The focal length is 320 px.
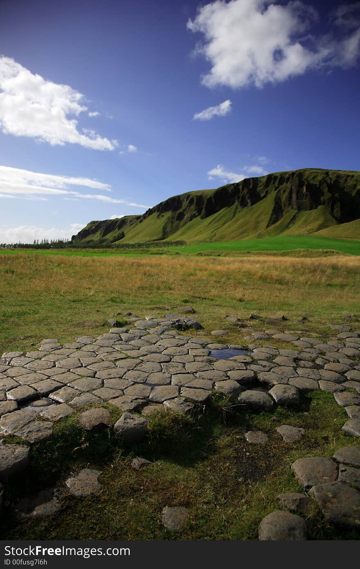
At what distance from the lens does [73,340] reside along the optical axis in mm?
6797

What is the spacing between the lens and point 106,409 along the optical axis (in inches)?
149

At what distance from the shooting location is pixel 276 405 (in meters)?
4.25

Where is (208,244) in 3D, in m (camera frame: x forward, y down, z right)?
(69.00, -8.69, 6.04)

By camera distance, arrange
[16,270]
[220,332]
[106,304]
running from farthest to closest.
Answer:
[16,270] > [106,304] > [220,332]

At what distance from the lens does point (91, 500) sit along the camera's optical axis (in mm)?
2713

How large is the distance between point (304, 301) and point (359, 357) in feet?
26.0

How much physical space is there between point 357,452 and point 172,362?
302cm

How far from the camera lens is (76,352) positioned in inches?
233

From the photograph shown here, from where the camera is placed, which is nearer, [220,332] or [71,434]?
[71,434]

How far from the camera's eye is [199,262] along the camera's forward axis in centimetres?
2489

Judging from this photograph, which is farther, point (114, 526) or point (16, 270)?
point (16, 270)

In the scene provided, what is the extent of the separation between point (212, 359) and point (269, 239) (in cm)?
6466

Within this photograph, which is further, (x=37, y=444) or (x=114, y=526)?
(x=37, y=444)

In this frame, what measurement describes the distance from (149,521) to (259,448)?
4.78ft

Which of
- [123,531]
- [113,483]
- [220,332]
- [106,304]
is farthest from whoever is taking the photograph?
[106,304]

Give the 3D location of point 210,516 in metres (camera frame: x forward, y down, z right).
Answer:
(2.58, 1.87, 0.25)

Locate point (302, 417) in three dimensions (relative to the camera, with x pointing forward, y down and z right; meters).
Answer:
(3.99, 1.66, 1.53)

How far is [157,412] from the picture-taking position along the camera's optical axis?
3.74 metres

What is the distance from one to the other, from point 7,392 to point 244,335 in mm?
5154

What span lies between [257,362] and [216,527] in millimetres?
3287

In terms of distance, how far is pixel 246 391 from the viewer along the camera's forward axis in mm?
4465

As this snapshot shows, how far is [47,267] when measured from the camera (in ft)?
62.3
